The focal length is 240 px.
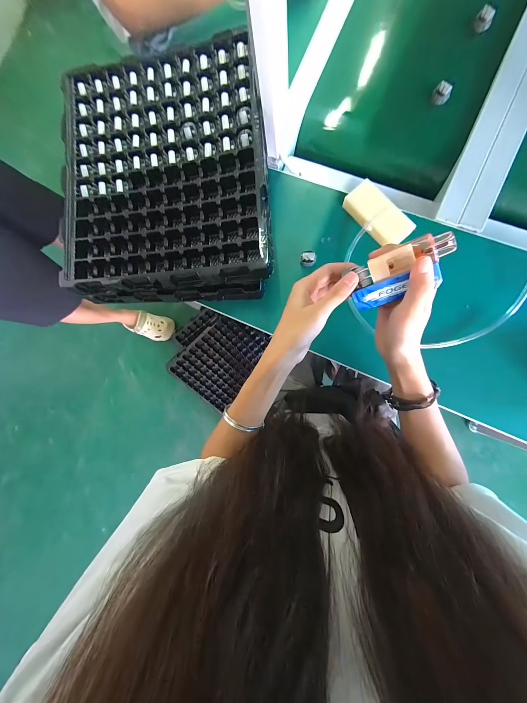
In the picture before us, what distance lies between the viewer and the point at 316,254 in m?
0.45

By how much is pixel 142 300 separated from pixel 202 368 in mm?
609

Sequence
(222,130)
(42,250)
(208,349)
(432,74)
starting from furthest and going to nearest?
(208,349)
(42,250)
(432,74)
(222,130)

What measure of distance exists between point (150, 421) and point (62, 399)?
0.52m

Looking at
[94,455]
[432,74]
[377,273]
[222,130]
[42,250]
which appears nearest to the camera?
[377,273]

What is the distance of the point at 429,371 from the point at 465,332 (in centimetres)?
12.7

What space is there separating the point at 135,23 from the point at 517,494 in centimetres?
183.3

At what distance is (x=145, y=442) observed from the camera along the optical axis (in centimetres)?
129.9

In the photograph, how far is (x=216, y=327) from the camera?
3.363 ft

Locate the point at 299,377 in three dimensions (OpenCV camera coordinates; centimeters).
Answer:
(8.6, 6.3, 58.9)

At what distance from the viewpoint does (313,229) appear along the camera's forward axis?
45.7 centimetres

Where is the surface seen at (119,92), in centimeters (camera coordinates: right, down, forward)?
(-25.2, -45.3, 42.8)

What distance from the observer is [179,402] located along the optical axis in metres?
1.33

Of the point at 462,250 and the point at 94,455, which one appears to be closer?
the point at 462,250

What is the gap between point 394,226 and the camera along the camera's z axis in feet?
1.36

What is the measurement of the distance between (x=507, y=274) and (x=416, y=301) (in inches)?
12.03

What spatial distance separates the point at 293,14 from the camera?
18.35 inches

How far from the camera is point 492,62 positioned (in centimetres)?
44.1

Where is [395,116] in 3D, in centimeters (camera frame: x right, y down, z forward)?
(25.4, -45.4, 47.3)

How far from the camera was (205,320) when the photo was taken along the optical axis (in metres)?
1.01

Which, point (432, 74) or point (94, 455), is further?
point (94, 455)

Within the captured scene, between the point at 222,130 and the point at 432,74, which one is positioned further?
the point at 432,74

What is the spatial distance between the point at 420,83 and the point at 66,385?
1805mm
